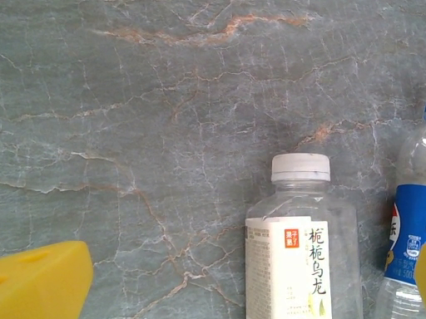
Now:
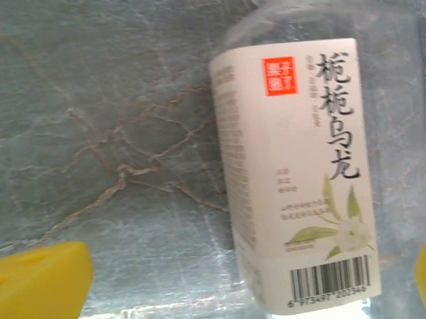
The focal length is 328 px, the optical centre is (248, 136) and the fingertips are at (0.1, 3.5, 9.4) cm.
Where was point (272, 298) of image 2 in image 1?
out of view
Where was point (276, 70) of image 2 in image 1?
[290, 235]
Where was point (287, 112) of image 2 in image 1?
[293, 257]
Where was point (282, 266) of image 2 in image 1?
out of view
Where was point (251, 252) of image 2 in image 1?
out of view
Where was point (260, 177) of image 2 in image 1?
[278, 290]
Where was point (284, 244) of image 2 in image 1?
out of view
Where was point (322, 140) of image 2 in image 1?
[309, 273]
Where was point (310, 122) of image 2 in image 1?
[304, 263]
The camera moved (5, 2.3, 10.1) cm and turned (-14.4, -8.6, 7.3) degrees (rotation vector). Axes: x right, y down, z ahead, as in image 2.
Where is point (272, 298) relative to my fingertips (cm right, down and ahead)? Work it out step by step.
Match in image 1: out of view, so can't triangulate
Estimated depth ≈ 9.7 cm
Right of the camera = (x − centre x) × depth / focal length = (272 − 248) × 9.7 / 328 = 0.7 cm
Down from the camera = (y − centre y) × depth / focal length = (298 − 136) × 9.7 / 328 = 4.8 cm
Offset = (right, down, depth) − fingertips = (0.7, 4.8, 9.7) − (0.1, 3.5, 9.4) = (0.6, 1.3, 0.3) cm
Would the fingertips close on that exact spot? maybe
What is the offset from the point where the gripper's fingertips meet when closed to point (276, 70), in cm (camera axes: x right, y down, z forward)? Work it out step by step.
Match in image 1: (290, 235)
Lens distortion: small
Without the rotation = (290, 235) rotated by (14.4, 8.6, -7.3) degrees = (346, 142)
Parallax in y = 142 − 70 = 72 px
Pixels from centre = 142 − 136 = 6 px
Depth = (focal length × move down − pixels from centre × move ahead) / parallax = (328 × 2.3 − 6 × 10.1) / 72 = (754.4 − 60.6) / 72 = 693.8 / 72 = 9.6 cm
Right of the camera = (x − centre x) × depth / focal length = (276 − 248) × 9.6 / 328 = 0.8 cm
Down from the camera = (y − centre y) × depth / focal length = (70 − 136) × 9.6 / 328 = -1.9 cm
Offset = (right, down, depth) − fingertips = (0.8, -1.9, 9.6) − (0.1, 3.5, 9.4) = (0.7, -5.4, 0.2) cm
Would the fingertips close on that exact spot? no
